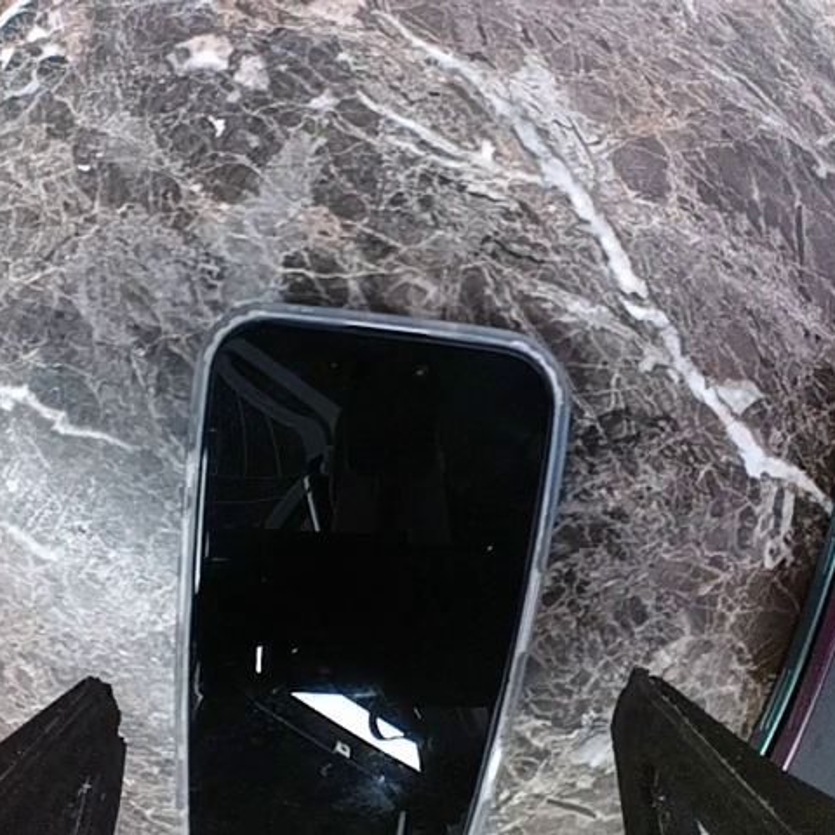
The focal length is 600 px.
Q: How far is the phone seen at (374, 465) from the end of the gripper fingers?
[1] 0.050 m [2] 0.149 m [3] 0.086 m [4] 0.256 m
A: 1
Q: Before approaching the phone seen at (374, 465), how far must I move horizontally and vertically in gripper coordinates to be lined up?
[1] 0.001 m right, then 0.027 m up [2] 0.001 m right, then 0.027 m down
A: 1
